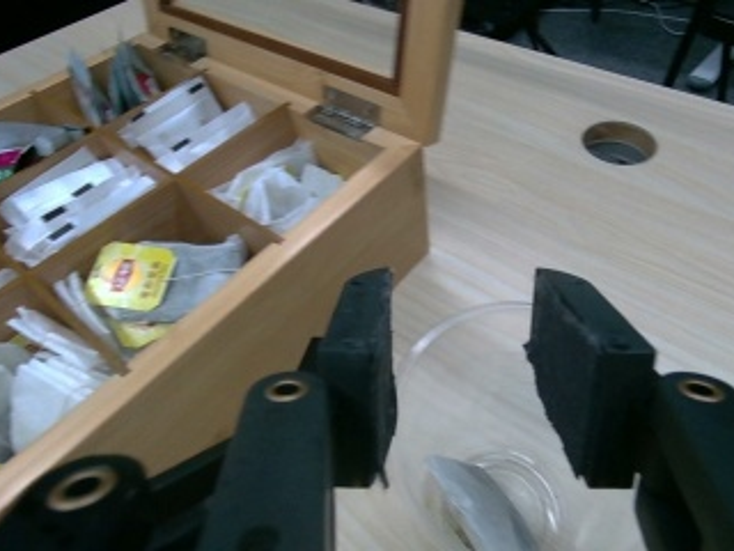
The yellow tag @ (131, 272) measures 3.1 cm across.
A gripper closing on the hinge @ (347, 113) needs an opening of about 1.9 cm.
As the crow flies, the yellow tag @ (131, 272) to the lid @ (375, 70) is 14.3 cm.
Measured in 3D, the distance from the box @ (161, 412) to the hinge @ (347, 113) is 15.9 cm.
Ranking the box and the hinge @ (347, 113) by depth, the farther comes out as the hinge.
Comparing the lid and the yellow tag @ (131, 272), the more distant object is the lid.
